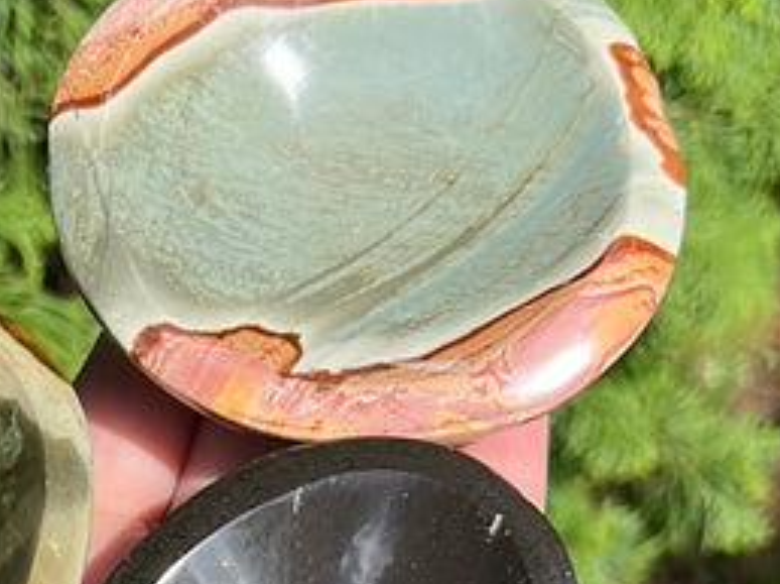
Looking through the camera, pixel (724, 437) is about 0.438 m away.
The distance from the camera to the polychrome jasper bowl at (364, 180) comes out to 0.339 m.
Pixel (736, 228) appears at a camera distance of 0.429 m.
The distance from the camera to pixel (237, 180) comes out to 0.338 m.
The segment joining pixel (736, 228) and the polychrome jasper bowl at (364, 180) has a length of 0.113 m.
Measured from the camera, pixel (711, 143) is 0.426 m away.
